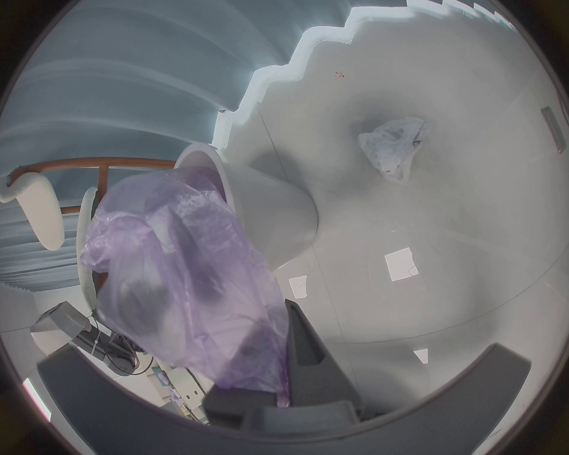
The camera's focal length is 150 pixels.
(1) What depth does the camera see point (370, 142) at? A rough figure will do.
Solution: around 21 centimetres
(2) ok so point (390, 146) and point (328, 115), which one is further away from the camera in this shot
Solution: point (328, 115)
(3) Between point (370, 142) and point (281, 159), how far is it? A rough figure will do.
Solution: around 23 centimetres
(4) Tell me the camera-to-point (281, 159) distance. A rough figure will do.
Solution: around 38 centimetres
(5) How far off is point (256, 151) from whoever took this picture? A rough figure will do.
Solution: around 42 centimetres
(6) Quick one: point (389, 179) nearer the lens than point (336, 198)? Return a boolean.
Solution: true
